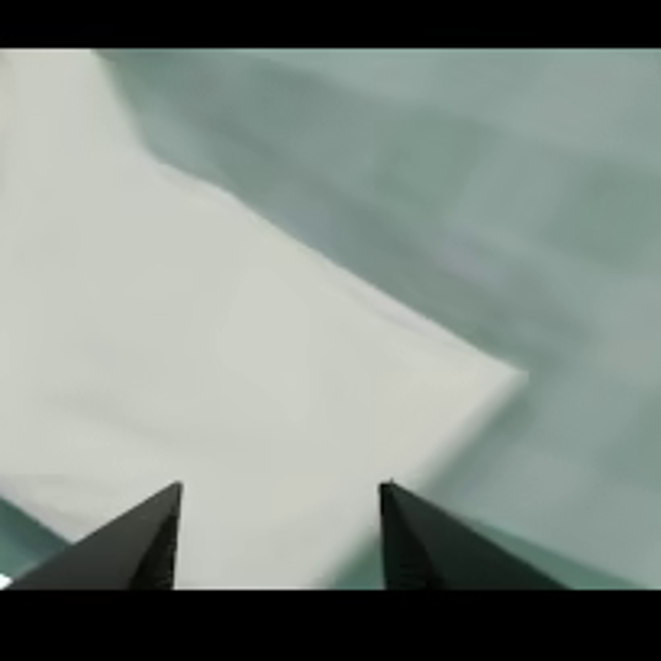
**Question:** In this picture, how far from the camera is pixel [8, 482]?
A. 0.057 meters B. 0.197 meters C. 0.367 meters D. 0.106 meters
**Answer:** C

**Question:** What distance separates pixel [604, 307] from the camera?
A. 1.868 meters B. 0.557 meters C. 0.304 meters D. 1.020 meters
**Answer:** C

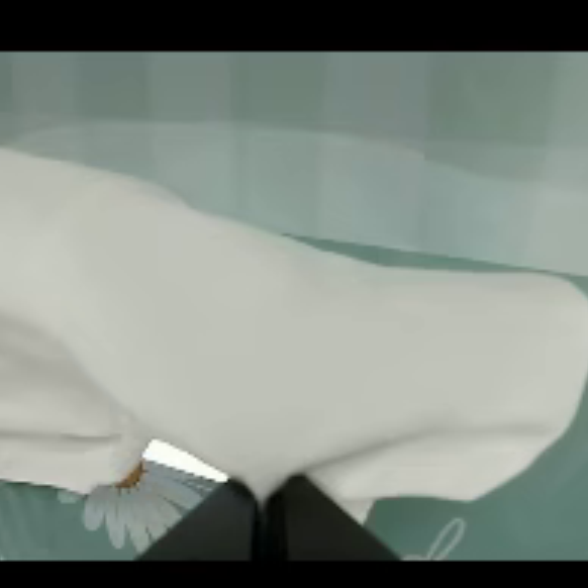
**Question:** In this picture, how far from the camera is pixel [4, 510]?
A. 0.162 meters B. 0.421 meters C. 0.261 meters D. 0.100 meters
**Answer:** B

**Question:** What distance separates pixel [310, 531] from the camera?
A. 0.142 meters B. 0.068 meters
**Answer:** A

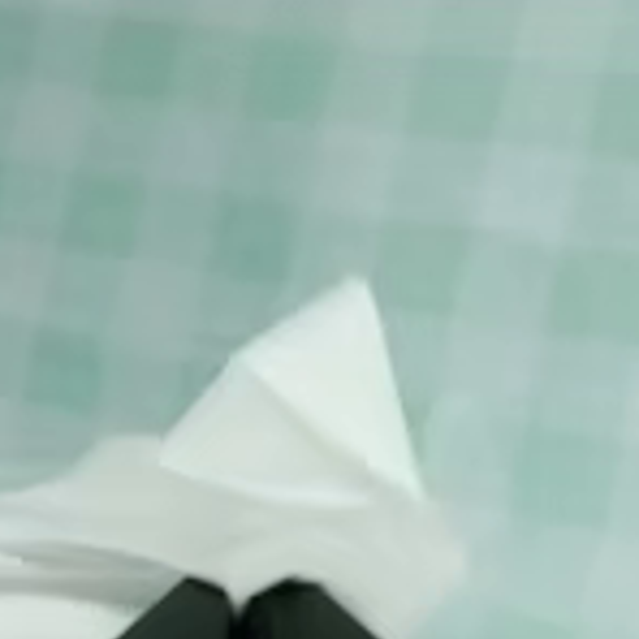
**Question:** In this picture, how far from the camera is pixel [196, 6]?
A. 0.277 meters B. 0.494 meters
**Answer:** B

**Question:** What distance separates pixel [597, 325] from the camera?
A. 0.668 meters B. 0.440 meters
**Answer:** B

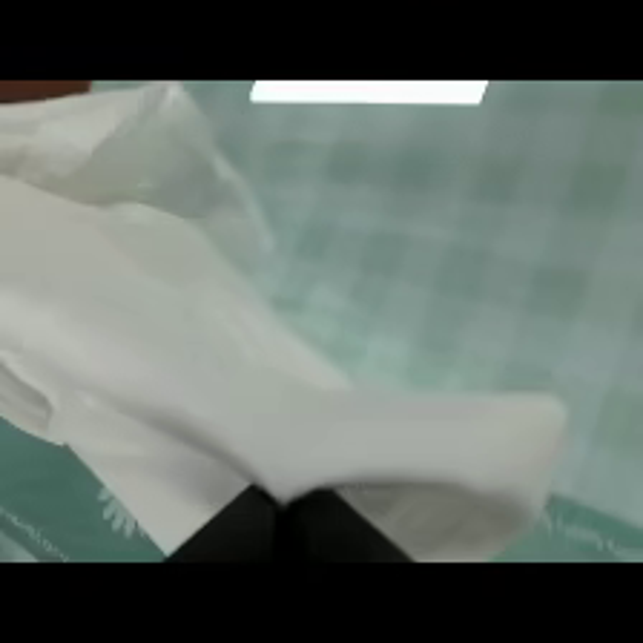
**Question:** In this picture, how far from the camera is pixel [340, 107]?
A. 0.676 meters B. 0.315 meters C. 0.461 meters
**Answer:** A

**Question:** What distance separates pixel [449, 251] from the camera?
A. 0.376 meters B. 1.243 meters C. 0.835 meters D. 0.561 meters
**Answer:** D

